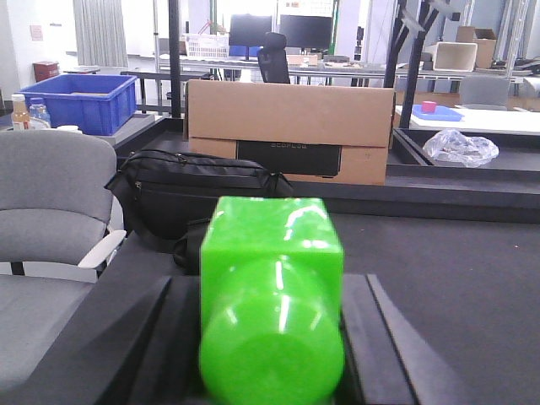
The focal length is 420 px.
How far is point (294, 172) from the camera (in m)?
0.950
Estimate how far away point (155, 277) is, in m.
0.713
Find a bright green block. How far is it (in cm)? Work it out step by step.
Position in the image: (272, 252)
Endpoints: (202, 300), (340, 300)
Apparent size = 340 - 202 = 138 px
True size ≈ 2.8 cm
Depth = focal length * true size / apparent size = 420 * 2.8 / 138 = 8.5 cm
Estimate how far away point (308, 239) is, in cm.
9.0
